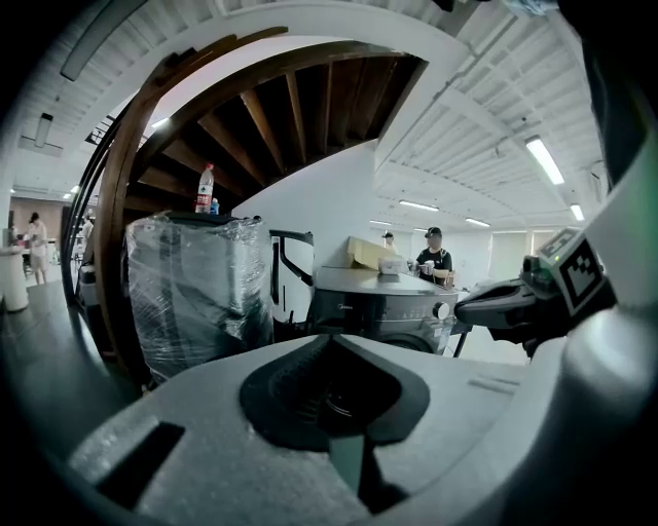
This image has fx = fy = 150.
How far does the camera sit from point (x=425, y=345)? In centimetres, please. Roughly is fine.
Point (x=425, y=345) sits about 52 centimeters away.
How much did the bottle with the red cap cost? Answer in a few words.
Can't tell from the photo.
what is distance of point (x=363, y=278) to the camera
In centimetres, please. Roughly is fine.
74 centimeters from the camera.
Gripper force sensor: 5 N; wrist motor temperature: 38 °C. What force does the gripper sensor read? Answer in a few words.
5 N
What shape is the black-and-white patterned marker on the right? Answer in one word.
Square
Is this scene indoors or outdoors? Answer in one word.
Indoors
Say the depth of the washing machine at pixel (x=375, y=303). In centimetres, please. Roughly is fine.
I'd say 50 centimeters.
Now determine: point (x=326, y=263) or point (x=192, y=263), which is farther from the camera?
Point (x=326, y=263) lies farther out.
